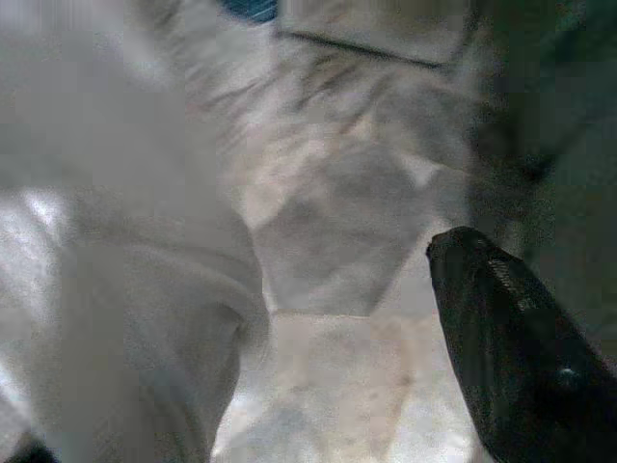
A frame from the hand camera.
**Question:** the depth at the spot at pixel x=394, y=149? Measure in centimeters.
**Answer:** Approx. 95.9 cm.

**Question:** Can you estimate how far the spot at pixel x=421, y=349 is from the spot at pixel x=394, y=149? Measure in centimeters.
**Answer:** Approx. 47.3 cm.

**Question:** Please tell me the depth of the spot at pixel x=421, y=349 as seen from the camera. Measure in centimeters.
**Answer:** Approx. 76.9 cm.

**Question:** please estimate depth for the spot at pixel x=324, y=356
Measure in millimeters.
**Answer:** Approx. 745 mm.

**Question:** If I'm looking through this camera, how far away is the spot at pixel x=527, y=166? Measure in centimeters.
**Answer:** Approx. 89.7 cm.

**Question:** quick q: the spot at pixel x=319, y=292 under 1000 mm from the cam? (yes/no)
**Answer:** Yes.

